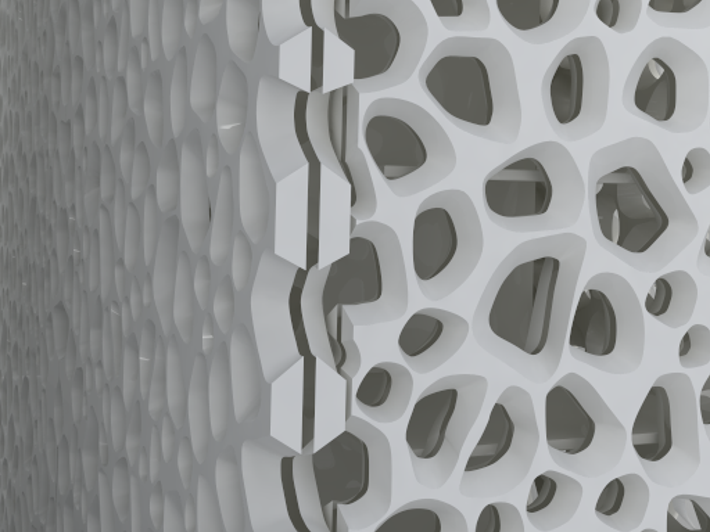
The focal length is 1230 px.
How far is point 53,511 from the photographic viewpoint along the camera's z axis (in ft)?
12.9

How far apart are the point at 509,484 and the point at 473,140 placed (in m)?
0.57

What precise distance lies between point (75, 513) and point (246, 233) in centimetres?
175

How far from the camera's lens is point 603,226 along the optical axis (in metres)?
3.10

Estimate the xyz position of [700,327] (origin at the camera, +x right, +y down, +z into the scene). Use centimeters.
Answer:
(61, 11, 216)

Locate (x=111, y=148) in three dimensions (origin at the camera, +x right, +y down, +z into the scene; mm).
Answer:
(-597, -288, 3020)

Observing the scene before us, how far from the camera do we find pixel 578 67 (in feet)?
7.06

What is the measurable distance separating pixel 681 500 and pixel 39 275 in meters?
2.27

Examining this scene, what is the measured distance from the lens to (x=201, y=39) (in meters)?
2.25

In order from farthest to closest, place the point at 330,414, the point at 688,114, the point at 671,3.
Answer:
1. the point at 671,3
2. the point at 688,114
3. the point at 330,414

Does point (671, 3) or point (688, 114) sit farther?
point (671, 3)

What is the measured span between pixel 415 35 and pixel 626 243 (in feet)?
4.03

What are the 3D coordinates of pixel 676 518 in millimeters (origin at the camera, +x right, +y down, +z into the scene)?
(774, 608, 2992)

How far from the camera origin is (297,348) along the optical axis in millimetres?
1898

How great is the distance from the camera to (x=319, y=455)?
9.53 ft

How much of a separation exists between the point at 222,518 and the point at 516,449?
506 mm

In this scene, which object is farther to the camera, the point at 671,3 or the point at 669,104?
the point at 671,3

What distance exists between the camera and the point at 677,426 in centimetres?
218

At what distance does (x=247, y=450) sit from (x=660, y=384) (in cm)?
74

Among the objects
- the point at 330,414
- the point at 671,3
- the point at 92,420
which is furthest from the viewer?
the point at 92,420

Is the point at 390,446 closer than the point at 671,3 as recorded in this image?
Yes

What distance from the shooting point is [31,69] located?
4.43m

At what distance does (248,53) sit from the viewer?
2042 mm
